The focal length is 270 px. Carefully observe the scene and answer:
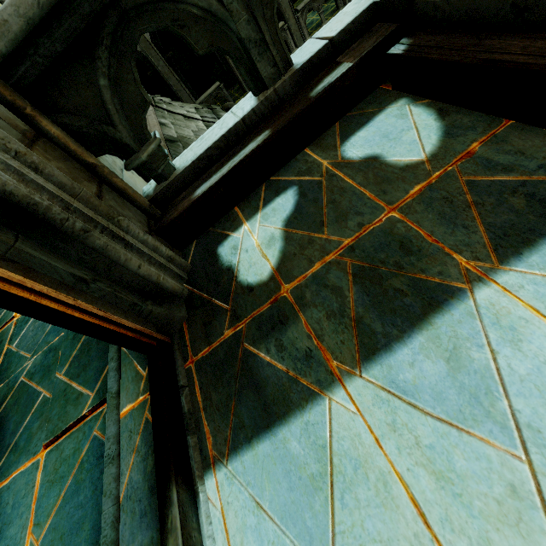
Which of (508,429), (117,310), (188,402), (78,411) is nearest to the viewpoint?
(508,429)

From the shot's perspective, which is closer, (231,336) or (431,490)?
(431,490)

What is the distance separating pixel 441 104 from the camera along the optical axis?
1394mm

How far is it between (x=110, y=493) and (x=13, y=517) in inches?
45.1

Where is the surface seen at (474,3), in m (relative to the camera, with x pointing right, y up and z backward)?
(0.87, 1.15, -1.17)

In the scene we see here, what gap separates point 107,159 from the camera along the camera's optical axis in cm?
183

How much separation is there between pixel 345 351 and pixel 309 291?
322 mm

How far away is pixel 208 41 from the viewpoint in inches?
59.5

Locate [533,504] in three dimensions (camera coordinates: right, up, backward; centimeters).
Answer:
(60, -54, -63)

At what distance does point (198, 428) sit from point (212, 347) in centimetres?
35

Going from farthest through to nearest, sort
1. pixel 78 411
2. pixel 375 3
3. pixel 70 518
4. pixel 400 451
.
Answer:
pixel 78 411, pixel 375 3, pixel 70 518, pixel 400 451

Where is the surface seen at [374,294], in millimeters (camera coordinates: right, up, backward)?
(398, -86, -1074)

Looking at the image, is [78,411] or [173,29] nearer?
[173,29]

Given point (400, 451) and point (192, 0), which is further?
point (192, 0)

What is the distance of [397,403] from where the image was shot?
2.82ft

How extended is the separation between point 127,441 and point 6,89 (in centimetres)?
176

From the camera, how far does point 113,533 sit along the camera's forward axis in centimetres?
113

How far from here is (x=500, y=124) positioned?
3.82 ft

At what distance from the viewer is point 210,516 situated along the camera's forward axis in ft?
3.19

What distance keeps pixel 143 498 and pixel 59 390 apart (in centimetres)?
147

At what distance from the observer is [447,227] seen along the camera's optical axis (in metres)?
1.06

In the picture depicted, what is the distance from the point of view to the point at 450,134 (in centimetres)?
127

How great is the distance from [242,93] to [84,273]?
16.2 meters
